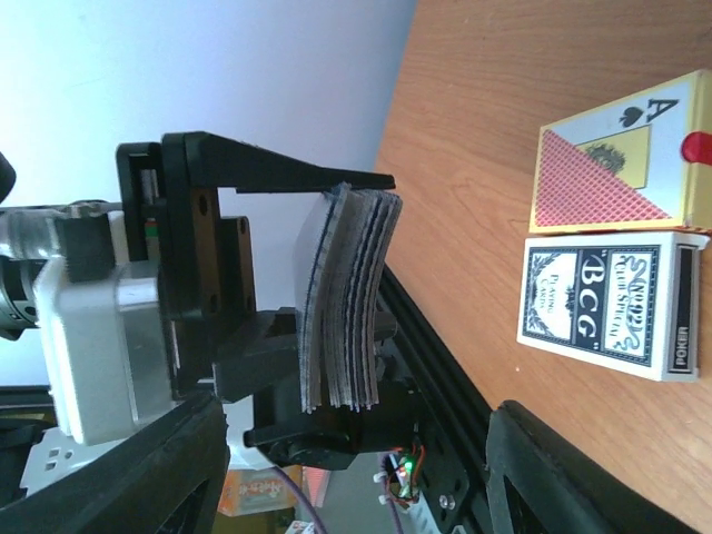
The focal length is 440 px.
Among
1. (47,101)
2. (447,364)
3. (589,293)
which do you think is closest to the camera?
(589,293)

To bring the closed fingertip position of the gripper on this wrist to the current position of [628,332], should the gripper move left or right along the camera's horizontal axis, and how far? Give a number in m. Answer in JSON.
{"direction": "right", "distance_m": 0.123}

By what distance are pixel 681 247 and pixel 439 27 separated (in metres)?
0.338

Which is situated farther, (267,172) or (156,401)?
(267,172)

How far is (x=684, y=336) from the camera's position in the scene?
0.607ft

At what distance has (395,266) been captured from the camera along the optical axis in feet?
1.569

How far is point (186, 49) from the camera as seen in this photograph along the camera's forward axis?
48.3cm

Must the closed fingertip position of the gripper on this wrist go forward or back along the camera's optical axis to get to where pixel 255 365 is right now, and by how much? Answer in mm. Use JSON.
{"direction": "forward", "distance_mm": 71}

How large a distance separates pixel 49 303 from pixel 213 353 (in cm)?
7.7

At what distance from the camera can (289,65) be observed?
0.518 metres

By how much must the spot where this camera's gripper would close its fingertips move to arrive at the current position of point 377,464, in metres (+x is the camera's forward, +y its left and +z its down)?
(0.384, -0.022, 0.185)

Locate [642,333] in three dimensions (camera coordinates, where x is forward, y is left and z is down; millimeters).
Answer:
(191, -127, 30)

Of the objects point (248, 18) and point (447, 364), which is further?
point (248, 18)

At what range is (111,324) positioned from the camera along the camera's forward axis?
0.103 meters

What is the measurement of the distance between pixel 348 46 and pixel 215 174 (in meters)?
0.440

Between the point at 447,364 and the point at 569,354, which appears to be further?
the point at 447,364

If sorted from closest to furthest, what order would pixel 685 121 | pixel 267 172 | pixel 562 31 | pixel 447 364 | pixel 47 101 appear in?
pixel 267 172 → pixel 685 121 → pixel 562 31 → pixel 447 364 → pixel 47 101

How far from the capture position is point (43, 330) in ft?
0.330

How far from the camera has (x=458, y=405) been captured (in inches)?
14.51

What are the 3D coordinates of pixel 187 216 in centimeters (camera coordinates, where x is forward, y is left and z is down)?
(15.6, 6.1, -1.8)

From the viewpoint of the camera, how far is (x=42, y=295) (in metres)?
0.099

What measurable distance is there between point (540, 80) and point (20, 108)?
0.523m

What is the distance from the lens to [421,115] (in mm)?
450

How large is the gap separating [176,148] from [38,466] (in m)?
0.330

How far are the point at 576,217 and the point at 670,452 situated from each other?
11.8 cm

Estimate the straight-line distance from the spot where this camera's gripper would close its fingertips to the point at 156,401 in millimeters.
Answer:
55

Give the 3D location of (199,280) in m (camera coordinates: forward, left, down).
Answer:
(0.160, 0.058, 0.005)
